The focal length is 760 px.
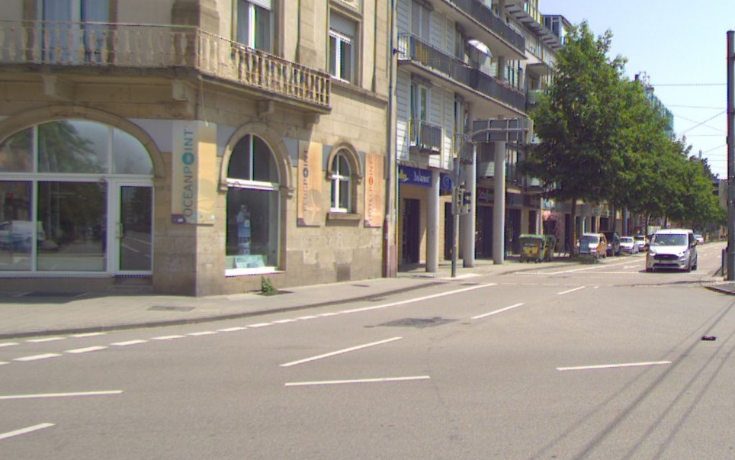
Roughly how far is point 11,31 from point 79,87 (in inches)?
62.3

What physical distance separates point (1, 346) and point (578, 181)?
3537cm

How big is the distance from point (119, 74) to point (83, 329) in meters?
5.89

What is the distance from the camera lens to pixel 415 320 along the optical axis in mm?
13999

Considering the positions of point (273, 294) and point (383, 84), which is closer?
point (273, 294)

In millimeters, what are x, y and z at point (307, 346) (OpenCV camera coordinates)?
(-796, 1564, 10859)

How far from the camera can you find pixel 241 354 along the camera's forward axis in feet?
33.6

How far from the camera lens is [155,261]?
17.7 metres

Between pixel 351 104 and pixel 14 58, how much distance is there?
8.71m

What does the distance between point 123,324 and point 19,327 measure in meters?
1.47

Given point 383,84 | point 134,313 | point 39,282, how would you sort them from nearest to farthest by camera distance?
point 134,313 → point 39,282 → point 383,84

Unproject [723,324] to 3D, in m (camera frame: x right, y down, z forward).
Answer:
(5.92, 1.52, 11.85)

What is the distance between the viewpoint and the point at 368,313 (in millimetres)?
15645

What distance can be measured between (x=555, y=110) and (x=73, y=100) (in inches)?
1263

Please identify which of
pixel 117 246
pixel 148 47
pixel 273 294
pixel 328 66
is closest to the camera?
pixel 148 47

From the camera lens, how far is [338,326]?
1337 centimetres

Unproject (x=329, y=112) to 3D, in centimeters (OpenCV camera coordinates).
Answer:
(-97, -317, 2166)

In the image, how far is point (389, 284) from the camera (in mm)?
22268

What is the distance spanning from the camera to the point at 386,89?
2486 centimetres

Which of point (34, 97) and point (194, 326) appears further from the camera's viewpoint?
point (34, 97)

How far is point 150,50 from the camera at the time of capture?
17.8 m

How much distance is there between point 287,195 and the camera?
20402mm

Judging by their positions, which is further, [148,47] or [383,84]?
[383,84]
